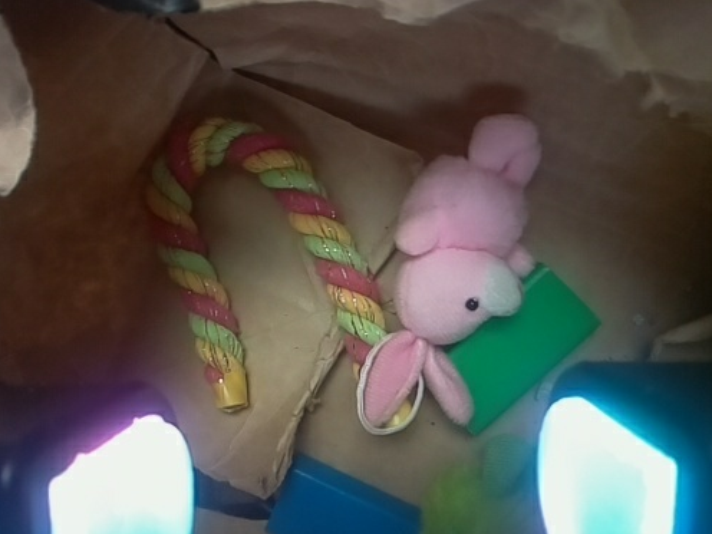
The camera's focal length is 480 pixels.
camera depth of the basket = not in the image
